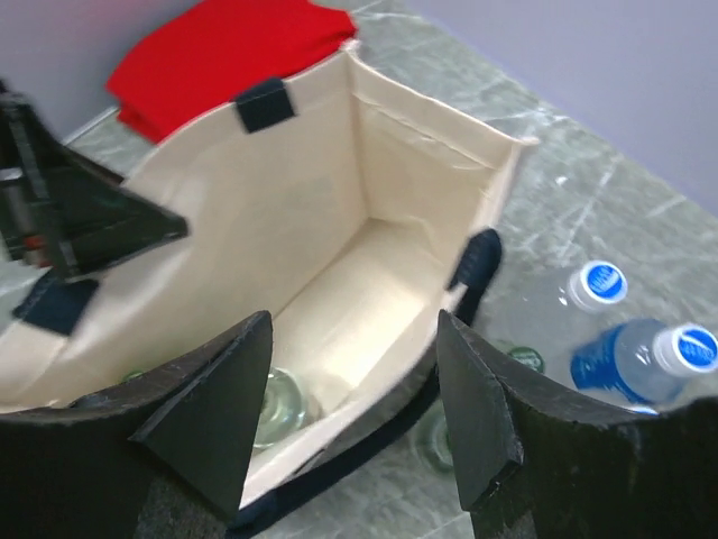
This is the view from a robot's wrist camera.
- If I widen the canvas only on the side where the beverage @ <552, 314> lies relative to the gripper, do I extend the left or right edge?
= right
- If this photo were mirrored horizontally, on which side of the beverage @ <552, 314> would the gripper appear, left or right?
= right
